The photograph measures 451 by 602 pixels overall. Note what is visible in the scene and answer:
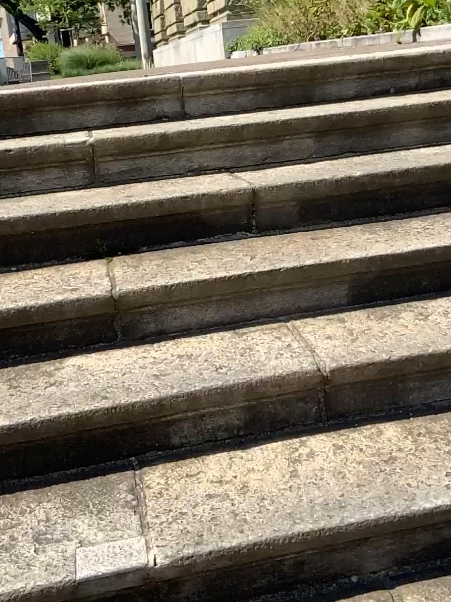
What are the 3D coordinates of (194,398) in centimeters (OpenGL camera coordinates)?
(-6, -19, -174)

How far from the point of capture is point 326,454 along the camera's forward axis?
169 cm

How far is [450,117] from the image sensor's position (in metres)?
2.65

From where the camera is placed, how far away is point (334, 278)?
2085mm

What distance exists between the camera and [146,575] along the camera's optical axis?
147 centimetres

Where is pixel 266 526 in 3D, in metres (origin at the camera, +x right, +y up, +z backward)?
(0.07, -0.38, -1.48)

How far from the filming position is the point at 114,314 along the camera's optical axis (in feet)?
6.59

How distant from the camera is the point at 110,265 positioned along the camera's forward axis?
208 cm

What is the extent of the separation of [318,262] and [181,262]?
33 centimetres

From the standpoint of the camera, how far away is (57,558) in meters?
1.47

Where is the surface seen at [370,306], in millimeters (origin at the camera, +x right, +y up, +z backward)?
(348, -12, -2043)

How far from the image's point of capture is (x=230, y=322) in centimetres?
203

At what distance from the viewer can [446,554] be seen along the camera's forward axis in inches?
62.0
